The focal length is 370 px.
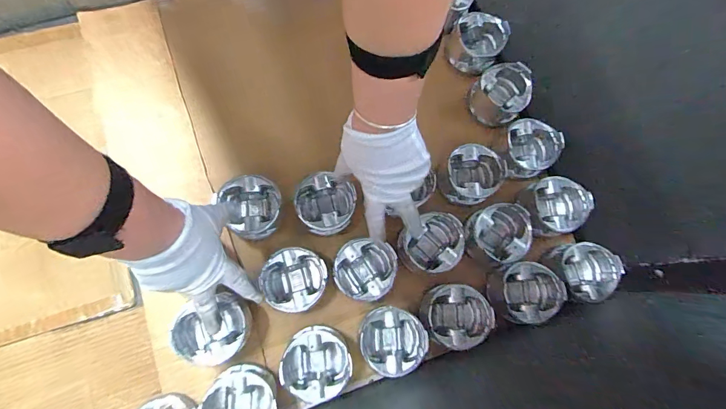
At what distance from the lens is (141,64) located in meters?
0.60

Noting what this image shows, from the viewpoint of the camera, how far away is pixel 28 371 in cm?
49.1

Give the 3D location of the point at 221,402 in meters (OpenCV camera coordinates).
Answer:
(-0.182, 0.254, 0.476)

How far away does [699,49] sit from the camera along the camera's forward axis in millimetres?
390

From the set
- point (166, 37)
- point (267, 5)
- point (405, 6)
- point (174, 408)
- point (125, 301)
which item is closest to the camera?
point (405, 6)

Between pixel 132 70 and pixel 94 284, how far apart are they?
1.116 ft

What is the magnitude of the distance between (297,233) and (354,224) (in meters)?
0.09

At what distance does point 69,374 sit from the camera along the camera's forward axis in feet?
1.61

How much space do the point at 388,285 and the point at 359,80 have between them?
0.27 meters

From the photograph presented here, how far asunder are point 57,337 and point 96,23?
48.3 centimetres

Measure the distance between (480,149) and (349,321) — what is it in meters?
0.32

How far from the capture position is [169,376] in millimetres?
492

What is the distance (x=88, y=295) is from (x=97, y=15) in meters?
0.44

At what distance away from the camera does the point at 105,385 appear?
0.49 m

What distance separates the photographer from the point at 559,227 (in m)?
0.55

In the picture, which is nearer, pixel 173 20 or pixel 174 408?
pixel 174 408

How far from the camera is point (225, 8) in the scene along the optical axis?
65.7 cm

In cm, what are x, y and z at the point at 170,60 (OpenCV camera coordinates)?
(-31.2, -23.4, 60.2)

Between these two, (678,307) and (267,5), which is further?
(267,5)

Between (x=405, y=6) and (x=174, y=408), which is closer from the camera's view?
(x=405, y=6)

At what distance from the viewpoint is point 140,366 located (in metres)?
0.49

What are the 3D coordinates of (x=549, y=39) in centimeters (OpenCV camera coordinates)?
(29.2, -25.9, 58.2)

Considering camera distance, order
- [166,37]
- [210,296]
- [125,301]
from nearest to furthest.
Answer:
1. [210,296]
2. [125,301]
3. [166,37]
